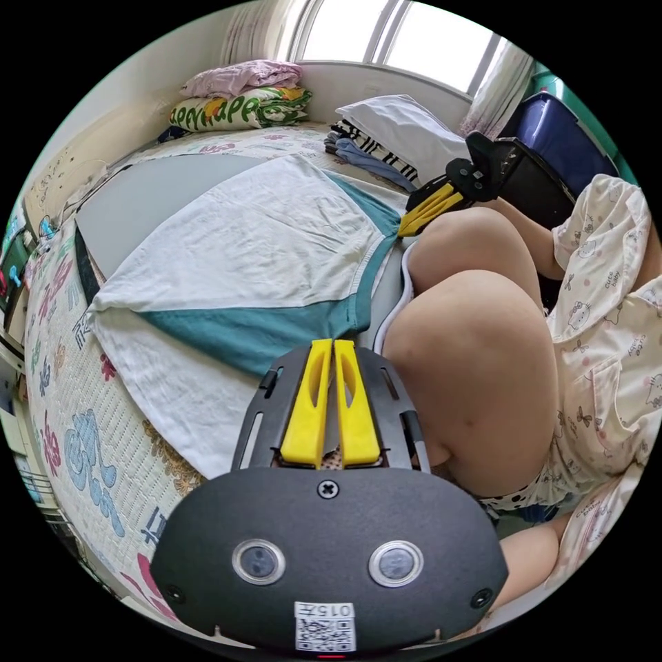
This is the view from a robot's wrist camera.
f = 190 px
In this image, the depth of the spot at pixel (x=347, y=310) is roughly 312 mm.
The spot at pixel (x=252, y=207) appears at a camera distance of 363 mm.
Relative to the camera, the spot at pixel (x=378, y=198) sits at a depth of 498 mm.
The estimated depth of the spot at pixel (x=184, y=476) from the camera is 188 mm.
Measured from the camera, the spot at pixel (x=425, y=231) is 315 mm away.
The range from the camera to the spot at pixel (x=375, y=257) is 372 mm.
